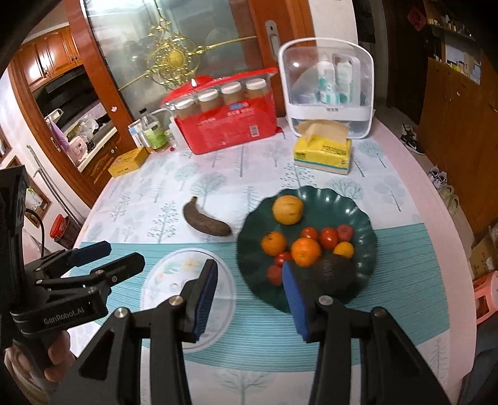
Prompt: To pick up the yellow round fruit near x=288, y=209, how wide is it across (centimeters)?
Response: About 5.3 centimeters.

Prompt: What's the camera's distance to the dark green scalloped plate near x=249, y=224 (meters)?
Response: About 0.338 meters.

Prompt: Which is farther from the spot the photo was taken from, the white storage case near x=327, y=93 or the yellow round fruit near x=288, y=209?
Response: The white storage case.

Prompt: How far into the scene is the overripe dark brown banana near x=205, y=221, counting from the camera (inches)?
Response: About 14.0 inches.

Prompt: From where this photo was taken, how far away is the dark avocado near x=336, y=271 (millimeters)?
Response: About 222 millimeters.

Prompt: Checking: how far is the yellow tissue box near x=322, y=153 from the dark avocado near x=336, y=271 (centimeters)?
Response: About 26.4 centimeters.

